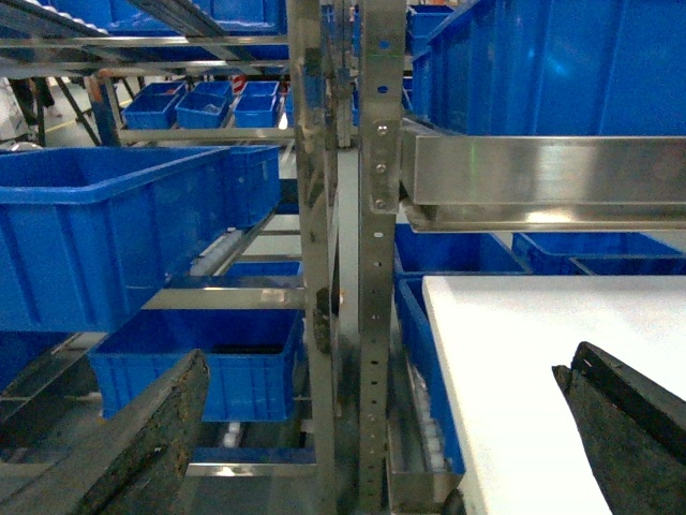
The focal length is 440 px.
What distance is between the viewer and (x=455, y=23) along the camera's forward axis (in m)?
0.590

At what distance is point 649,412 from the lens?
7.7 centimetres

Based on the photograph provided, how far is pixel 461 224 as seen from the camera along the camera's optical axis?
0.503m

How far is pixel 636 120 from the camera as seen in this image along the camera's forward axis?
0.454 meters

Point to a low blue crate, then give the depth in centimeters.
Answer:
(252, 386), 89.7 centimeters

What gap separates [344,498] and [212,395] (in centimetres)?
40.0

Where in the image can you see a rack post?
[379,268]

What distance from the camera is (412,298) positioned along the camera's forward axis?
935 millimetres

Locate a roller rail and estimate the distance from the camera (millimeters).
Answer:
(220, 252), 818 millimeters

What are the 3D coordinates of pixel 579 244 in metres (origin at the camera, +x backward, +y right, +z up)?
(-1.438, 0.752, 0.080)

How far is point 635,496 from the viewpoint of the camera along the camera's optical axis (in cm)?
8.2

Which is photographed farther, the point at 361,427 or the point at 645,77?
the point at 361,427

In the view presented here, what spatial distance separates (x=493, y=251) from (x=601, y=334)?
2.863 ft

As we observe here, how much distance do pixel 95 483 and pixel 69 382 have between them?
1.163 m

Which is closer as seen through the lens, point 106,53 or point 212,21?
point 212,21

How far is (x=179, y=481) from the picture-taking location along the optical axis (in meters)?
0.088

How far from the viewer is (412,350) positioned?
0.943 m

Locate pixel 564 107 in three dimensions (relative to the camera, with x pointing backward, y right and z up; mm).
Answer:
(-440, 215, 163)

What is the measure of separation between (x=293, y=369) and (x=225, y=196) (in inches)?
15.57

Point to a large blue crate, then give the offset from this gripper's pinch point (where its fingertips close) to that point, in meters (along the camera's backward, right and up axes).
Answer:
[107, 230], offset (-0.376, -0.278, 0.064)

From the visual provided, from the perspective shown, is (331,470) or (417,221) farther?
(331,470)
